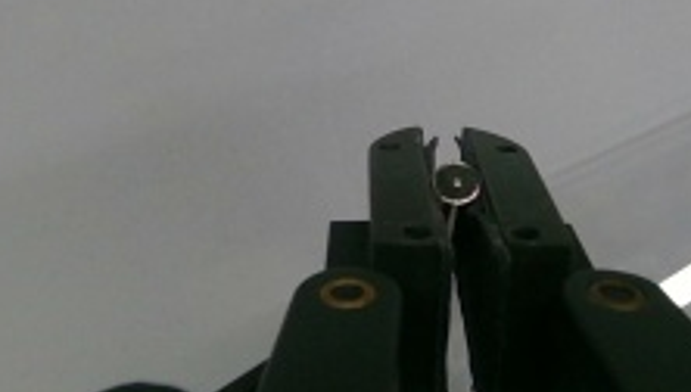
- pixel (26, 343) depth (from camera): 14.3 centimeters.
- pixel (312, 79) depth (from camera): 16.2 centimeters.
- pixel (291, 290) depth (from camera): 14.7 centimeters.
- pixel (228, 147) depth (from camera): 15.6 centimeters.
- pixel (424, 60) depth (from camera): 16.4 centimeters.
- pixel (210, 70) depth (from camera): 16.2 centimeters.
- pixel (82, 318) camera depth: 14.5 centimeters.
